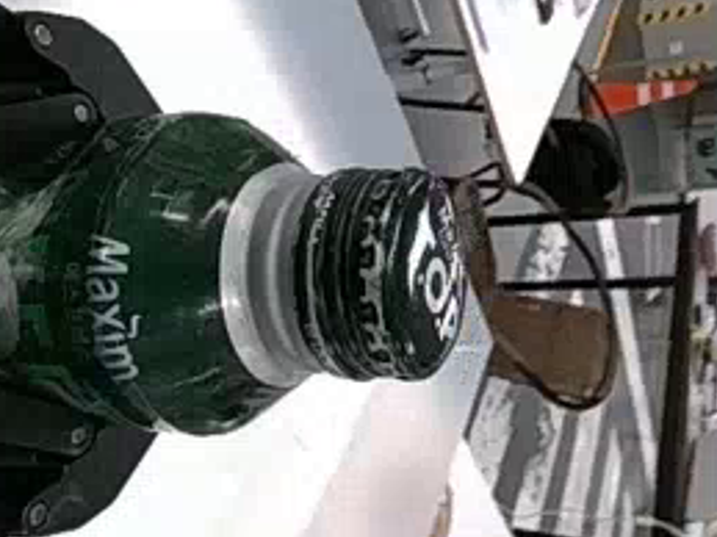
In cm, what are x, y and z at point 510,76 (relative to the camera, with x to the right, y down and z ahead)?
(28.5, -36.0, 109.2)

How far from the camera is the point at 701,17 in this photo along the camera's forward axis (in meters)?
6.79

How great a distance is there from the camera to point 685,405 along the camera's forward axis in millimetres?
1348

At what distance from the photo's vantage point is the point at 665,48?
7181 mm

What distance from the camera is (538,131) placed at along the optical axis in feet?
3.98

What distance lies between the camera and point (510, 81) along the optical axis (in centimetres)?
109.1

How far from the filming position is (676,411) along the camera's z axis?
132.9 centimetres

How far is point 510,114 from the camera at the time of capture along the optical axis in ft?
3.56

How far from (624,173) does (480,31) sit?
84.0 cm

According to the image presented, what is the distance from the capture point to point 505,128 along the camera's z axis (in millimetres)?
1057

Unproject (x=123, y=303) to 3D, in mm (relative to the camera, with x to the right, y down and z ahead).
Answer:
(-41, 6, 113)

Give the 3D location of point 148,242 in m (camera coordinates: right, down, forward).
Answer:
(-0.037, -0.005, 0.113)

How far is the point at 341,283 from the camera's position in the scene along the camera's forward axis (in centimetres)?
10.7
